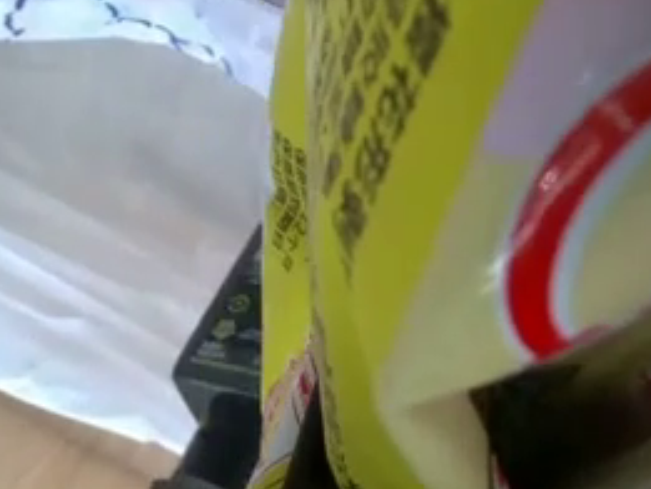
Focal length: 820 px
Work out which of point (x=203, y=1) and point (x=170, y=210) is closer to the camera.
point (x=203, y=1)
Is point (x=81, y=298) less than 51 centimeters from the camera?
yep
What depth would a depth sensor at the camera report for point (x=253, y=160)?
35.6 centimeters
